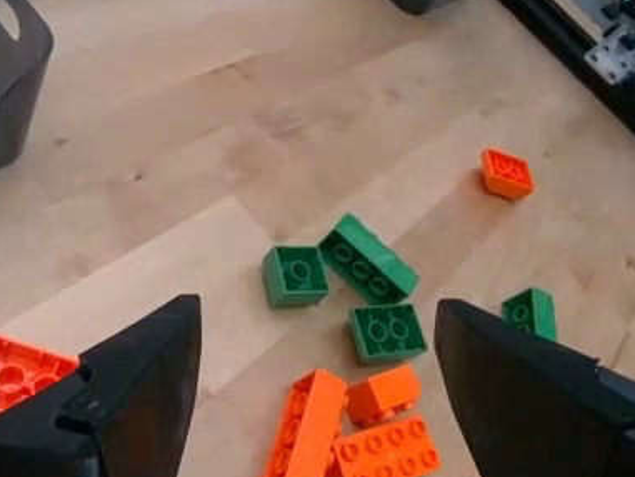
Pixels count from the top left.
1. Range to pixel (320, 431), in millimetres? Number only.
276
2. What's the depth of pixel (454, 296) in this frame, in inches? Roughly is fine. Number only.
16
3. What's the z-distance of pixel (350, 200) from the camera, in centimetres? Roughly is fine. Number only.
41
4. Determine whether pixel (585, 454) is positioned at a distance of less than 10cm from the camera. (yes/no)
Yes.
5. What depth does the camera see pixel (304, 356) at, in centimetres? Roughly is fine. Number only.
33
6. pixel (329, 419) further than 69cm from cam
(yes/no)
No.
